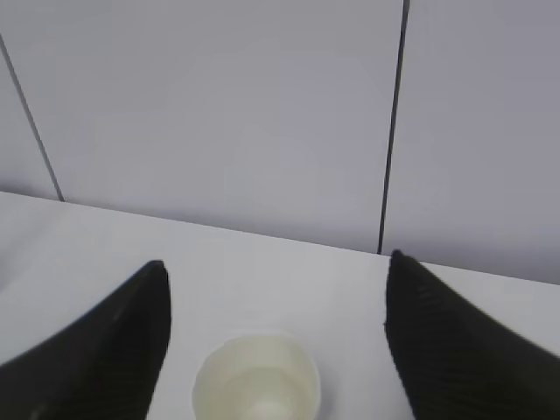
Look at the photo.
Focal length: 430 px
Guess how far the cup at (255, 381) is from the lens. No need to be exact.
30 centimeters.
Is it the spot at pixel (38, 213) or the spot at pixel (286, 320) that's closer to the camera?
The spot at pixel (286, 320).
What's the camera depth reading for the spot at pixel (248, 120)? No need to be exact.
42 centimeters.
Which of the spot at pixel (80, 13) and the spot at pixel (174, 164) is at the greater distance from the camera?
The spot at pixel (174, 164).
